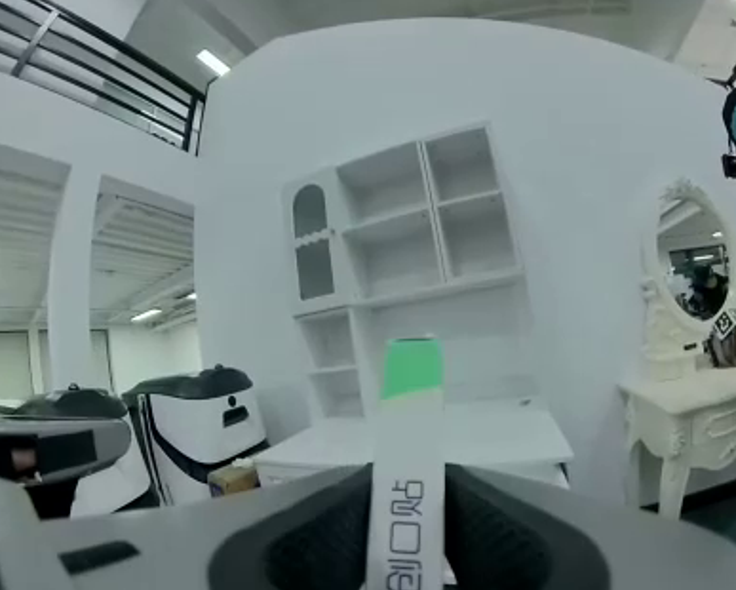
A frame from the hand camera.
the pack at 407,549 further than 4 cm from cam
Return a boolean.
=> True
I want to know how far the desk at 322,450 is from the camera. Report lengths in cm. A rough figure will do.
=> About 92 cm
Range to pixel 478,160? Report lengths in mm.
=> About 1272 mm
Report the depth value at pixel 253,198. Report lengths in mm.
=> About 1880 mm
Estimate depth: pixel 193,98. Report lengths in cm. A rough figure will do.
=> About 251 cm
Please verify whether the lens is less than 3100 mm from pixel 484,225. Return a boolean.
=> True
